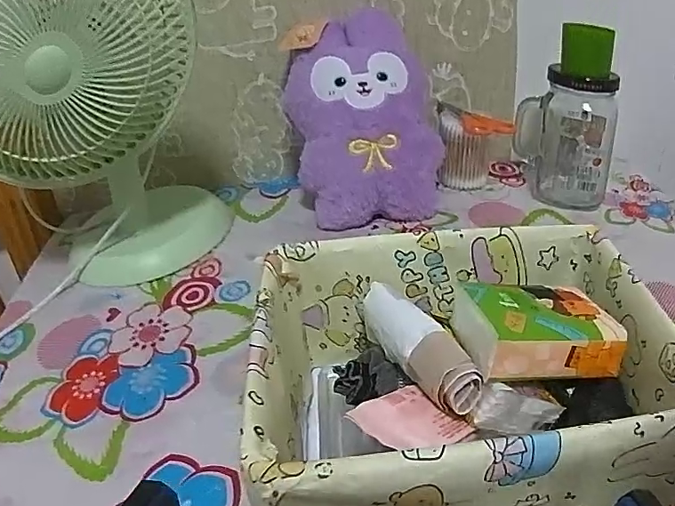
Toward the green desk fan at pixel x=61, y=43: must the purple plush toy at pixel x=357, y=91 shift left or right in the frame?
left
Does the purple plush toy at pixel x=357, y=91 measure under 20 cm across?
Yep
Which side of the green desk fan at pixel x=61, y=43 is the pale yellow fabric box at pixel x=462, y=504 on in the image, left or right?
right
Which way does the green desk fan at pixel x=61, y=43 need to move relative to the camera to reach the purple plush toy at pixel x=357, y=91, farther or closer?
farther
Ignoring horizontal offset, is the pale yellow fabric box at pixel x=462, y=504 down or up from the green desk fan at pixel x=61, y=43 in the frame?
down
For moving the purple plush toy at pixel x=357, y=91 to the pale yellow fabric box at pixel x=462, y=504, state the direction in the image: up or down.
down
